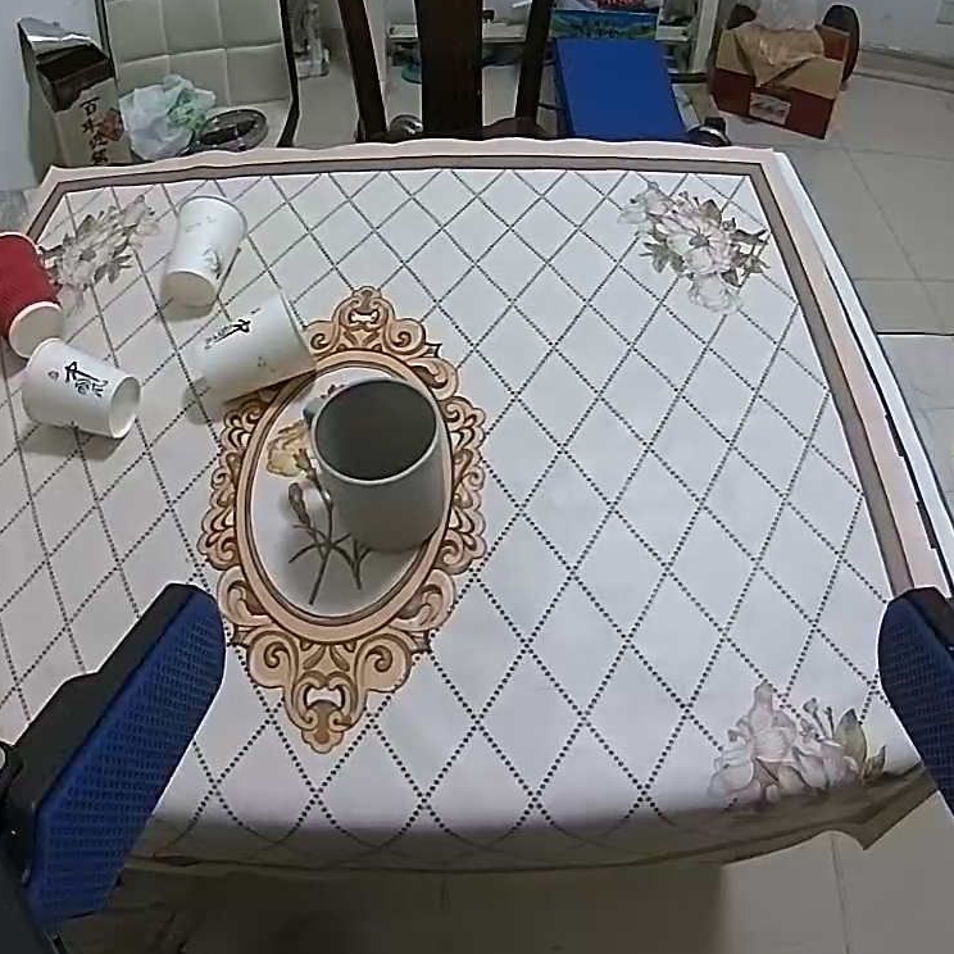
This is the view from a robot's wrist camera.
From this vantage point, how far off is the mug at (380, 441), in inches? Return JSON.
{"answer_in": 20.3}
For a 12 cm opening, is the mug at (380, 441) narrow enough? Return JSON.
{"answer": true}
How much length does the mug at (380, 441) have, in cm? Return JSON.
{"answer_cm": 11.7}
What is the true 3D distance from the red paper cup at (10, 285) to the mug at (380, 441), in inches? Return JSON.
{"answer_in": 15.9}
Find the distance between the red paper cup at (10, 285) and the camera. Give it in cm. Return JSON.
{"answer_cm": 59.6}
